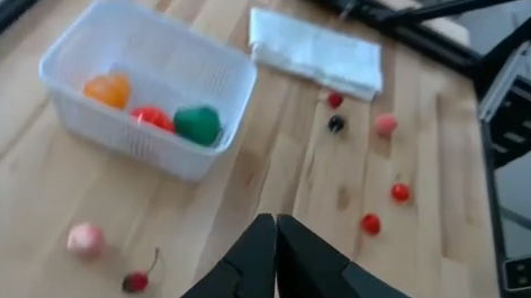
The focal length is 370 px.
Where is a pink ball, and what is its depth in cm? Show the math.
Pixel: (86, 238)
Edges: (70, 232), (104, 249)
Size in pixels = sqrt((104 - 70)**2 + (249 - 232)**2) = 38 px
Real size ~ 3.4 cm
Distance from the camera = focal length * real size / size in pixels = 370 * 3.4 / 38 = 33.1 cm
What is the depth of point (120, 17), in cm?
41.8
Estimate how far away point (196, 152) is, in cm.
35.0
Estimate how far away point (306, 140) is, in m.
0.51
